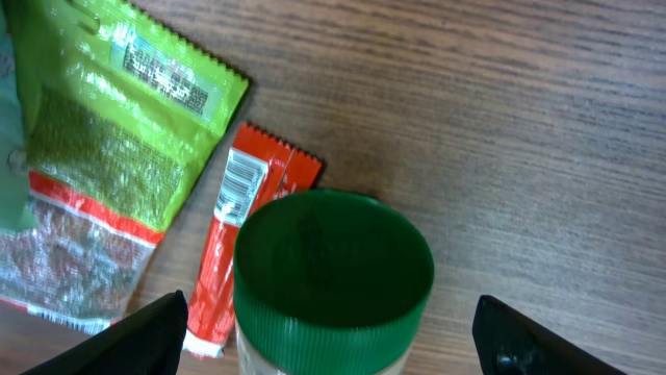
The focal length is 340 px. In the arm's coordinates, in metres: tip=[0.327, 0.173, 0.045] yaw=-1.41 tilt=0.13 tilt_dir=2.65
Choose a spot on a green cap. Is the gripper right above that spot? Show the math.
Green cap: at (334, 269)
Going straight down, the gripper lands at: (329, 310)
Offset right in the image: about 0.001 m
Offset up in the image: about 0.004 m
Image right, in the arm's axes = (cos(yaw), sin(yaw)) = (cos(-1.41), sin(-1.41)) = (0.160, -0.987)
Image up, in the arm's axes = (-sin(yaw), cos(yaw)) = (0.987, 0.160)
Move = offset right * image right + offset up * image up = 0.001 * (0.160, -0.987) + 0.004 * (0.987, 0.160) = (0.004, 0.000) m
Target = tip + move = (0.327, 0.173) + (0.004, 0.000) = (0.331, 0.173) m
Length of the move = sqrt(0.004^2 + 0.000^2) = 0.004 m
Lined up (within 0.02 m)? 0.004 < 0.02, so yes
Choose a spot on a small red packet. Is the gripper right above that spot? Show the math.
Small red packet: at (272, 171)
Going straight down, the gripper lands at: (329, 310)
Offset right in the image: about -0.027 m
Offset up in the image: about 0.016 m
Image right, in the arm's axes = (cos(yaw), sin(yaw)) = (cos(-1.41), sin(-1.41)) = (0.160, -0.987)
Image up, in the arm's axes = (-sin(yaw), cos(yaw)) = (0.987, 0.160)
Move = offset right * image right + offset up * image up = -0.027 * (0.160, -0.987) + 0.016 * (0.987, 0.160) = (0.011, 0.029) m
Target = tip + move = (0.327, 0.173) + (0.011, 0.029) = (0.338, 0.202) m
Length of the move = sqrt(0.011^2 + 0.029^2) = 0.031 m
Lined up (within 0.02 m)? 0.031 >= 0.02, so no
